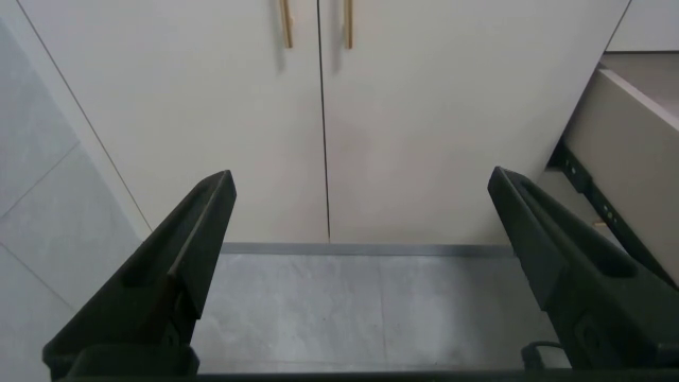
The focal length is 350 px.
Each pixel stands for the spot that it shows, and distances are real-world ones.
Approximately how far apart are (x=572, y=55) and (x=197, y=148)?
634mm

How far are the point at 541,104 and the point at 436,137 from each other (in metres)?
0.174

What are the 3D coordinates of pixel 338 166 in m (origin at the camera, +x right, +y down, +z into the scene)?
(0.001, -0.054, 0.654)

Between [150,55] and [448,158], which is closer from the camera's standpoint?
[150,55]

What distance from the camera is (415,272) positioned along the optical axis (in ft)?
2.906

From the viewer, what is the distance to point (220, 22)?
475 millimetres

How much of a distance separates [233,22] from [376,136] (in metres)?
0.285

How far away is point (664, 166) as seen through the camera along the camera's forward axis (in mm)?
430

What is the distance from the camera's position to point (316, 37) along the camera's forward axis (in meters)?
0.487

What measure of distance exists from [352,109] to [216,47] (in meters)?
0.228

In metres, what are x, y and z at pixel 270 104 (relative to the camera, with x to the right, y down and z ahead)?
(-0.113, -0.149, 0.565)

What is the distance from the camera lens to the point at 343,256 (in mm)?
920

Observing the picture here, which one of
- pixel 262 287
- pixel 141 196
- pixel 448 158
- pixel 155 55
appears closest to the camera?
pixel 155 55

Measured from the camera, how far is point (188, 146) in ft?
2.064

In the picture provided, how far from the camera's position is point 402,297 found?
2.759 ft

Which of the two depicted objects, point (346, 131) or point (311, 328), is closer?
point (346, 131)

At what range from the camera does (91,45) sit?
19.77 inches

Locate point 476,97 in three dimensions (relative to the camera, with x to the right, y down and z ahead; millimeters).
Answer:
(223, -157, 547)

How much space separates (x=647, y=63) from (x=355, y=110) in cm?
45.7

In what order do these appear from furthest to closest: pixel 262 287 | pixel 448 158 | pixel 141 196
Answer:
pixel 262 287, pixel 141 196, pixel 448 158

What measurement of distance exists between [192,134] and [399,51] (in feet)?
1.252

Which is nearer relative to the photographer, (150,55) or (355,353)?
(150,55)

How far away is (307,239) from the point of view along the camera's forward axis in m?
0.811
